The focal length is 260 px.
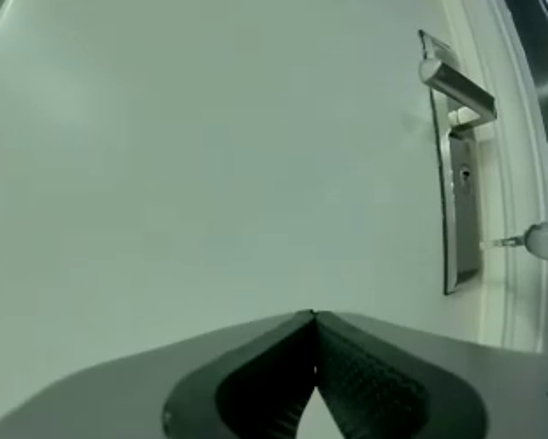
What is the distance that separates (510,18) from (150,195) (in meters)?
0.812

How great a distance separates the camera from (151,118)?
6.60 inches

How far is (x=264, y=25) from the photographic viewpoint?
19.4 cm

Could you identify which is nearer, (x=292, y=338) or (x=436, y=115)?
(x=292, y=338)

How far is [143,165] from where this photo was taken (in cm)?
16.6

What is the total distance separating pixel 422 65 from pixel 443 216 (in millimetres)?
167

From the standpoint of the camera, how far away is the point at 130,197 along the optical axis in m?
0.164

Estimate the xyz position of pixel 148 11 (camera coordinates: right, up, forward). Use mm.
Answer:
(-105, 156, 162)

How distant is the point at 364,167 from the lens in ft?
0.736

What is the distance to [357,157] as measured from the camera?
0.730ft

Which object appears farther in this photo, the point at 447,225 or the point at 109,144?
the point at 447,225

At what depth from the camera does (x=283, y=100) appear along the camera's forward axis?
0.200 meters

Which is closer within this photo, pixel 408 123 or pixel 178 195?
pixel 178 195

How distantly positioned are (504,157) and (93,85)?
0.452 m

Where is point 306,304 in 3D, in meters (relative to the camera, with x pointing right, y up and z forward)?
(0.024, -0.066, 0.203)

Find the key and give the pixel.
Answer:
[510,243]

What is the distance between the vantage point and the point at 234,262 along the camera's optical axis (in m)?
0.186

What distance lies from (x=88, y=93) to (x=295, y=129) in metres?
0.154
